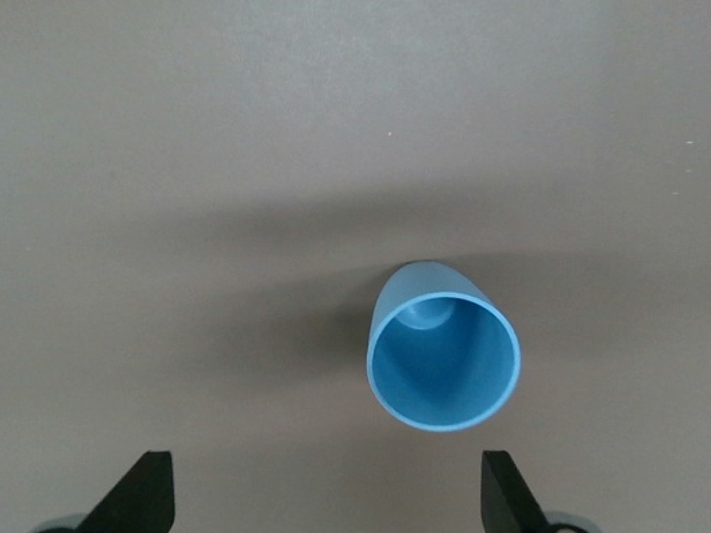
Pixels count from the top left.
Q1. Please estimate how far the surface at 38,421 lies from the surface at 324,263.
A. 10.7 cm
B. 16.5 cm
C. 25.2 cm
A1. C. 25.2 cm

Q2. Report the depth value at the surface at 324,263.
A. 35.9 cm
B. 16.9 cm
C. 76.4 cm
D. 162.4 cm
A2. A. 35.9 cm

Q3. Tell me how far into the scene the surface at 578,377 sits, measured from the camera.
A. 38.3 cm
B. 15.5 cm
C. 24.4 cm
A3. A. 38.3 cm

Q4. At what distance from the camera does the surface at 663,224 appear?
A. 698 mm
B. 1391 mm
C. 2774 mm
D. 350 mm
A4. D. 350 mm

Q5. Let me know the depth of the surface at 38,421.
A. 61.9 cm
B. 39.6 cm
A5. B. 39.6 cm

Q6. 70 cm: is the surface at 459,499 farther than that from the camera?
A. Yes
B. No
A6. B. No

